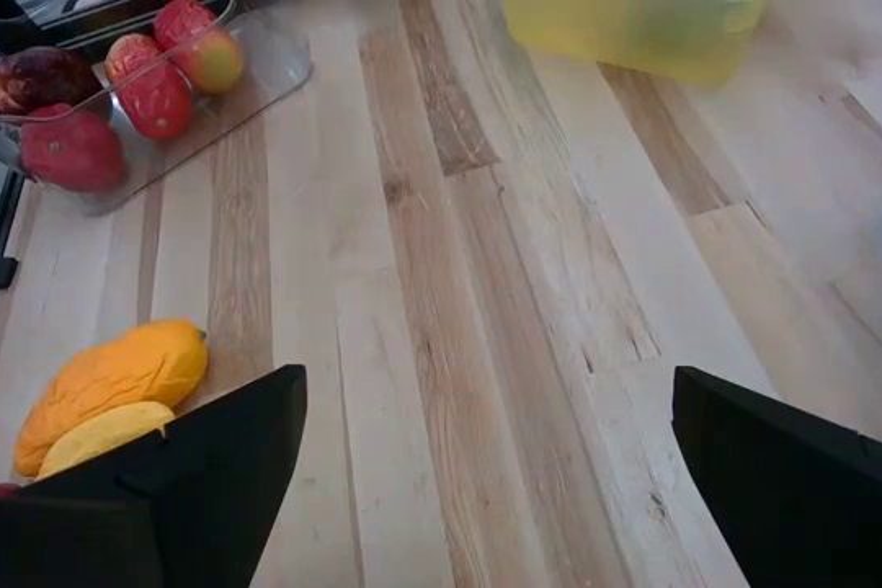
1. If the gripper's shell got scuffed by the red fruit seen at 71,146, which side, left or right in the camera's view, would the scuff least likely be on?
right
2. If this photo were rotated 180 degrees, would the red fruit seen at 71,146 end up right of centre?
yes
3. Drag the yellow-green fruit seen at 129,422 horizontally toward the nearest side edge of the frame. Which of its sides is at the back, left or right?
right
